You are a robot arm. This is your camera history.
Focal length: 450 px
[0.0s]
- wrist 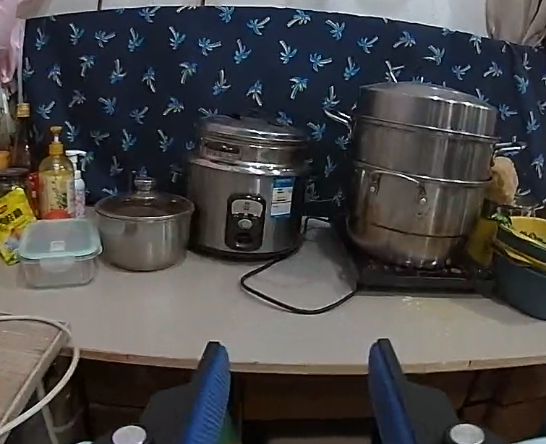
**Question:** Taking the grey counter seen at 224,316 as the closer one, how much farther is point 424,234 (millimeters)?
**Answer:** about 104 mm

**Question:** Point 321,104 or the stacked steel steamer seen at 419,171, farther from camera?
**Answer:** point 321,104

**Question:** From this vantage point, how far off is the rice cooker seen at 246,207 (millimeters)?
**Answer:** about 816 mm

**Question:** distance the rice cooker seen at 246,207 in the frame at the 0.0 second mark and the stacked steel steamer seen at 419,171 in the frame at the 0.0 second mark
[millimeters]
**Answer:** about 318 mm

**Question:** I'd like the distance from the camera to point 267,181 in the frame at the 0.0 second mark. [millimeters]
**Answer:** about 818 mm

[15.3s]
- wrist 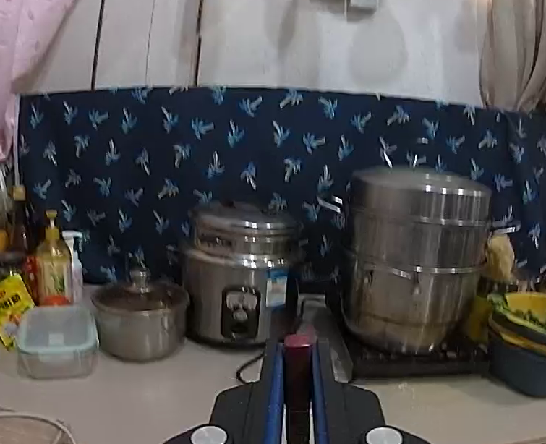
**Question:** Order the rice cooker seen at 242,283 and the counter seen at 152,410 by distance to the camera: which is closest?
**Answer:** the counter

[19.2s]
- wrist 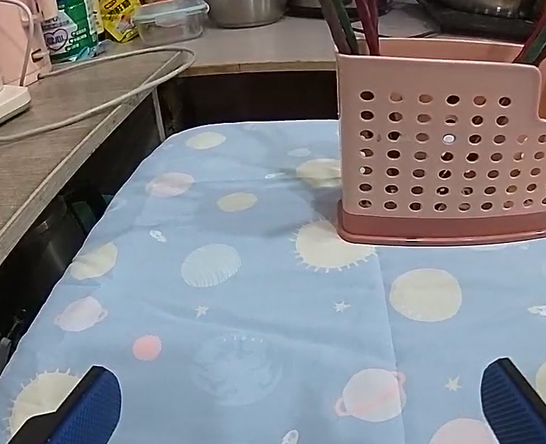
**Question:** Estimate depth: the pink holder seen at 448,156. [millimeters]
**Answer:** about 294 mm

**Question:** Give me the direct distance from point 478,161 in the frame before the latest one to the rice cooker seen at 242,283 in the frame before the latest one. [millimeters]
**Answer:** about 708 mm

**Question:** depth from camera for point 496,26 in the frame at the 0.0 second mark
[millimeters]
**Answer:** about 1091 mm

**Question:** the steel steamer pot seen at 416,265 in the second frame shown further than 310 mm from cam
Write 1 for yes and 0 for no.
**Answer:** 1

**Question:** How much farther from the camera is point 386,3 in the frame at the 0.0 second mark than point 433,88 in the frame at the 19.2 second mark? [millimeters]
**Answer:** 825 mm

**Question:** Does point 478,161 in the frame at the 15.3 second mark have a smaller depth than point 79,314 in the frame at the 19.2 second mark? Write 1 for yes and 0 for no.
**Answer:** 0

